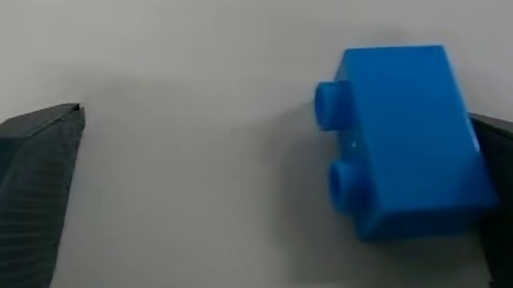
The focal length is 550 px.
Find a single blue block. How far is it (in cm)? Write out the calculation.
Location: (404, 143)
Opposite edges: (384, 48), (421, 235)
Span in the image = √((421 - 384)² + (235 - 48)²) = 191 px
Actual span ≈ 3.3 cm
Distance from the camera = focal length × actual span / span in the image = 550 × 3.3 / 191 = 9.5 cm
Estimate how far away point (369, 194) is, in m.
0.09
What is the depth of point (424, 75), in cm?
9.5
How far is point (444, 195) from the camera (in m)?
0.08
